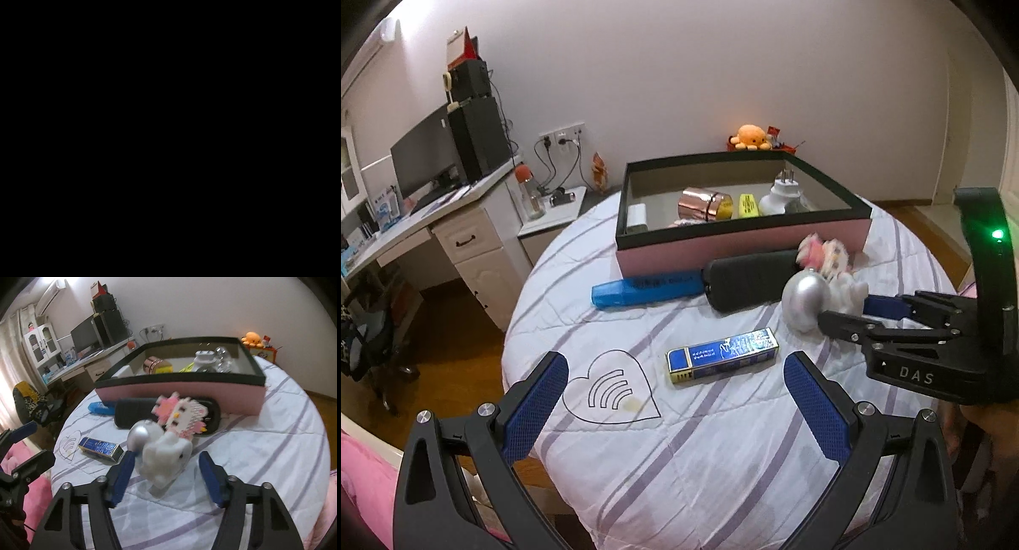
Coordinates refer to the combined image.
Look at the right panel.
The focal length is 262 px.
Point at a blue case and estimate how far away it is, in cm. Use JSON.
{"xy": [646, 287], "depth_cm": 23.0}
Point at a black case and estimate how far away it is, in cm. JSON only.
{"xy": [748, 279], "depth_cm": 21.2}
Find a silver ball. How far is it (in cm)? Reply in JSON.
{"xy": [805, 301], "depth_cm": 17.2}
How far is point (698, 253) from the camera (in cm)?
23.4
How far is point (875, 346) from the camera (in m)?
0.10
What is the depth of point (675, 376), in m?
0.17
